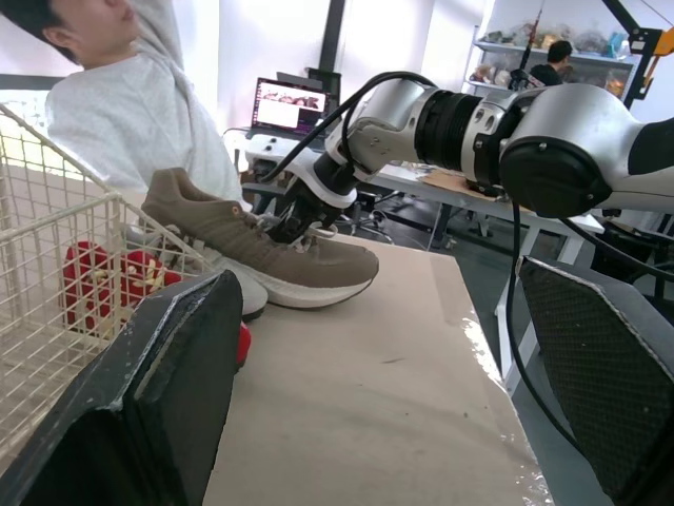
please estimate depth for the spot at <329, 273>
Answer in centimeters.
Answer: around 41.0 cm
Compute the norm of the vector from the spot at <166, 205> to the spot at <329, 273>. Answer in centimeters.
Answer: around 16.6 cm
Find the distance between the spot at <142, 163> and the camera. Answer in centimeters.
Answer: around 96.1 cm
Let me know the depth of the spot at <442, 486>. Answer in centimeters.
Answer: around 26.5 cm
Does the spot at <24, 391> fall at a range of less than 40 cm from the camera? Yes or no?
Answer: yes
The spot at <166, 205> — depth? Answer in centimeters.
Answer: around 39.4 cm
